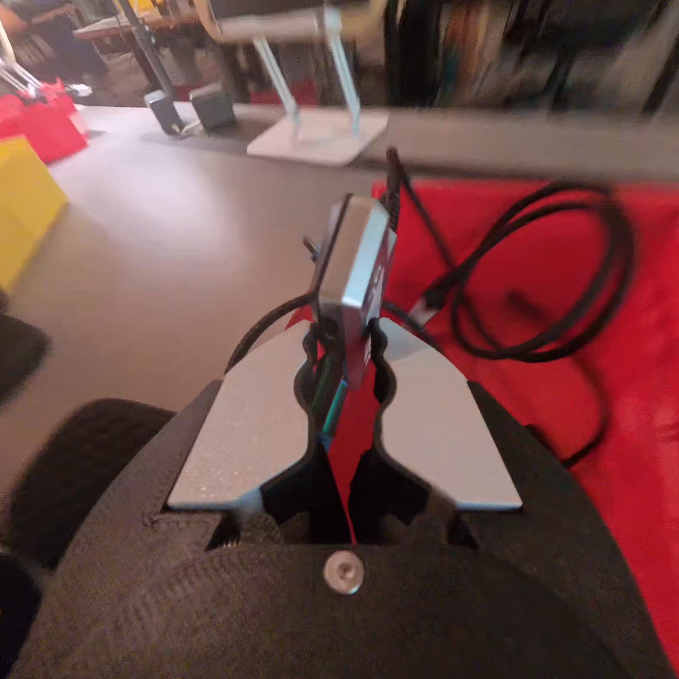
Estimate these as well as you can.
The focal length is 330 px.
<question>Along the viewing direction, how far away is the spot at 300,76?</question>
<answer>Close to 2.140 m.</answer>
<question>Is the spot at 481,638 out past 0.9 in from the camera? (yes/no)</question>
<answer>yes</answer>
